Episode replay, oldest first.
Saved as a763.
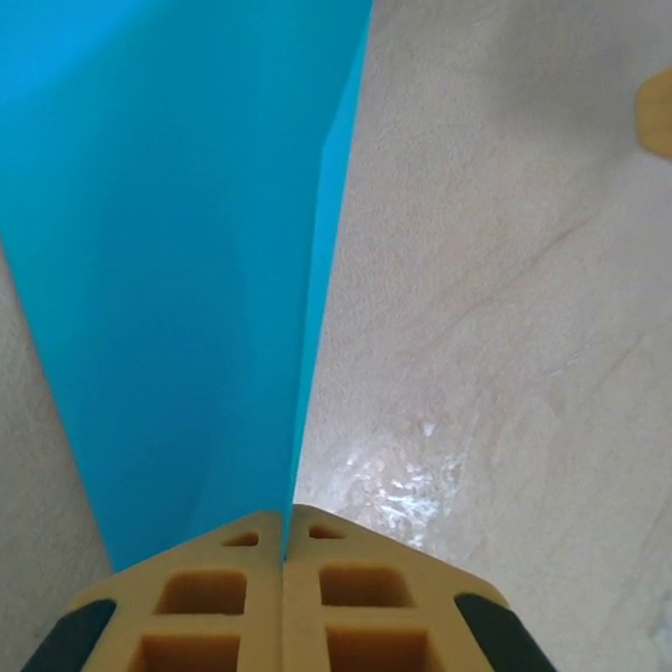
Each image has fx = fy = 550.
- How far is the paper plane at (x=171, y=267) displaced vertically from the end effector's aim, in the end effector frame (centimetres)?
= 3.4 up
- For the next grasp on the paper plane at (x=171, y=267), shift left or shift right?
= left
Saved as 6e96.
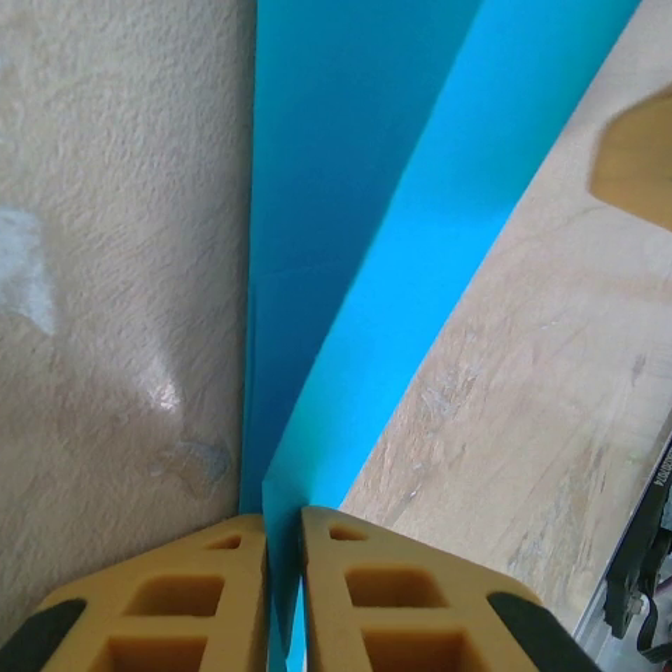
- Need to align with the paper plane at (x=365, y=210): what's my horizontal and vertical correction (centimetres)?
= 1.2 right / 5.3 up
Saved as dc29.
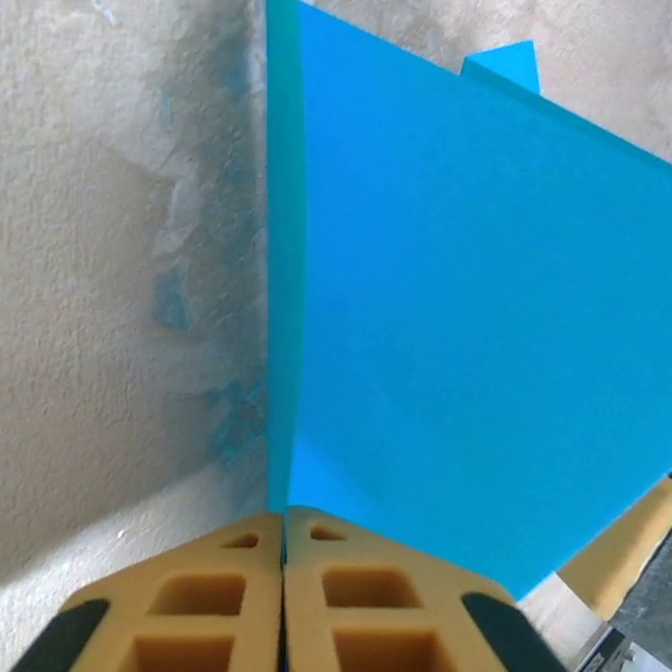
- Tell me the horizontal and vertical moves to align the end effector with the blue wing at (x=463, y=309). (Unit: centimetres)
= 3.2 right / 3.3 up
